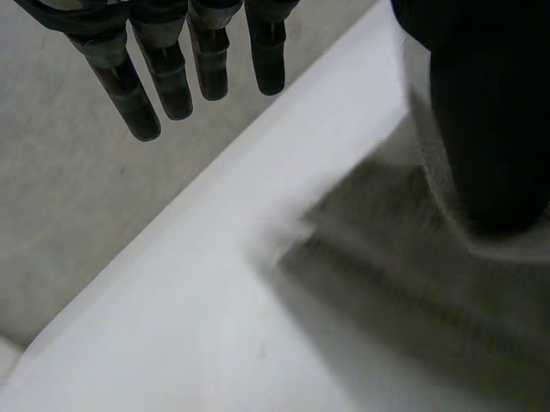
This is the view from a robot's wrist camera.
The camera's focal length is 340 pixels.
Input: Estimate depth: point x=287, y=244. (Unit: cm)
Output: Somewhere near 21.9 cm.
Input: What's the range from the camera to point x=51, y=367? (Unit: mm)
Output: It's roughly 383 mm from the lens.
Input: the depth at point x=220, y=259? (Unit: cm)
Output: It's about 27.1 cm away.
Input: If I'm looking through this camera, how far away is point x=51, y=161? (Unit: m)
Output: It's about 0.564 m away.
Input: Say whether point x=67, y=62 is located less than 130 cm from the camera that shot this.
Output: Yes.
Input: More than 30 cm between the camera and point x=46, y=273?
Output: Yes.
